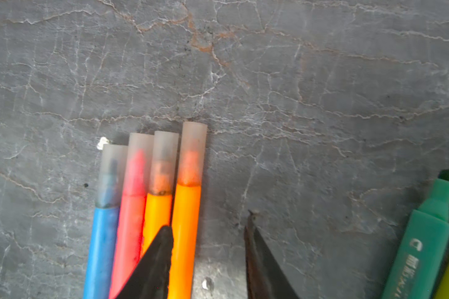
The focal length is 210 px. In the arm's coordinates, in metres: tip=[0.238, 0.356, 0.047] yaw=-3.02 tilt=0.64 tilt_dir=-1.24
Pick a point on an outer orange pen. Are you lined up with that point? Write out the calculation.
Outer orange pen: at (183, 245)
Spot straight below the gripper: (212, 215)
Offset right in the image ≈ -0.015 m
Offset up in the image ≈ -0.013 m
Image right, in the arm's axes = (cos(yaw), sin(yaw)) = (cos(-3.02), sin(-3.02)) = (-0.993, -0.121)
Image up, in the arm's axes = (-sin(yaw), cos(yaw)) = (0.121, -0.993)
Move = offset right × image right + offset up × image up = -0.015 × (-0.993, -0.121) + (-0.013) × (0.121, -0.993) = (0.013, 0.015) m
Target = tip + move = (0.238, 0.356) + (0.013, 0.015) = (0.251, 0.371) m
Distance to move = √(0.013² + 0.015²) = 0.01985 m
Lined up (within 0.02 m)? 0.01985 < 0.02, so yes
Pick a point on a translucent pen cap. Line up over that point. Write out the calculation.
Translucent pen cap: at (192, 152)
Spot straight below the gripper: (212, 215)
Offset right in the image ≈ -0.010 m
Offset up in the image ≈ 0.035 m
Image right, in the arm's axes = (cos(yaw), sin(yaw)) = (cos(-3.02), sin(-3.02)) = (-0.993, -0.121)
Image up, in the arm's axes = (-sin(yaw), cos(yaw)) = (0.121, -0.993)
Move = offset right × image right + offset up × image up = -0.010 × (-0.993, -0.121) + 0.035 × (0.121, -0.993) = (0.014, -0.034) m
Target = tip + move = (0.238, 0.356) + (0.014, -0.034) = (0.252, 0.322) m
Distance to move = √(0.014² + (-0.034)²) = 0.037 m
Lined up to begin with (within 0.02 m)? 0.037 ≥ 0.02, so no
